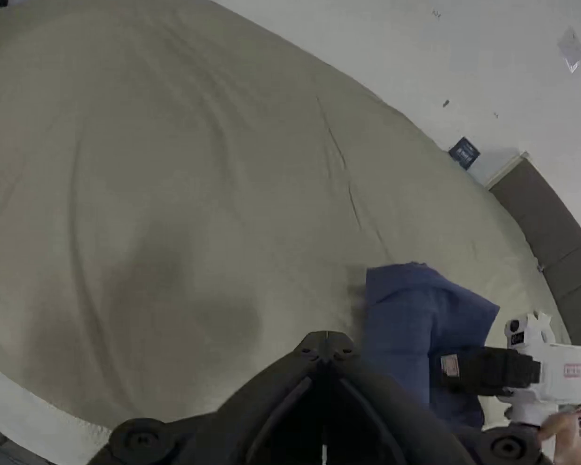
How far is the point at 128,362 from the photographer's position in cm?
13.4

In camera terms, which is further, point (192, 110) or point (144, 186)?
point (192, 110)

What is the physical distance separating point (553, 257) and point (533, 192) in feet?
1.246

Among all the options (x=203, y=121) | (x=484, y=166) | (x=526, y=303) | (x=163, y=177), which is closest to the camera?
(x=163, y=177)

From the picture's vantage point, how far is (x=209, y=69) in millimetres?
370

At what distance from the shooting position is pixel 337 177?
1.210ft

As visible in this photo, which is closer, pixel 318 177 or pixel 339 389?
pixel 339 389

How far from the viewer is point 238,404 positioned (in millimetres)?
65

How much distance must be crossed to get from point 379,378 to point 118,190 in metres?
0.222

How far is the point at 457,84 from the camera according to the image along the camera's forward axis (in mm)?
921

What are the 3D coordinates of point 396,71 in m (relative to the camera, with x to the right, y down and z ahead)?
(0.435, -0.694, 0.940)

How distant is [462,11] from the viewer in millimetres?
674

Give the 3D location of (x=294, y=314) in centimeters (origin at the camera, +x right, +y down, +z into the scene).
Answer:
(0.2, 6.7, 21.2)

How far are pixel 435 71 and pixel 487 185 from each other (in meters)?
0.763

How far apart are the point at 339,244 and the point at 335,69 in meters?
0.892

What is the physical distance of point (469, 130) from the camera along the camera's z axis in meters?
1.074

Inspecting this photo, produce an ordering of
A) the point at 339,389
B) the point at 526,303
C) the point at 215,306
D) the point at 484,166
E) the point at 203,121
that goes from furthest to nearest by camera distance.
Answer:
the point at 484,166 → the point at 526,303 → the point at 203,121 → the point at 215,306 → the point at 339,389

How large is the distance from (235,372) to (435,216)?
1.604ft

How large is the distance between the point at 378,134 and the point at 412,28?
0.666m

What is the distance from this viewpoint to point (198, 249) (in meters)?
0.204

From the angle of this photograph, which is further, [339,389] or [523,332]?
[523,332]

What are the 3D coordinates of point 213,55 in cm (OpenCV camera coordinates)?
(-15.2, -31.7, 40.9)

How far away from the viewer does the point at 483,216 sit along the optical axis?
753mm
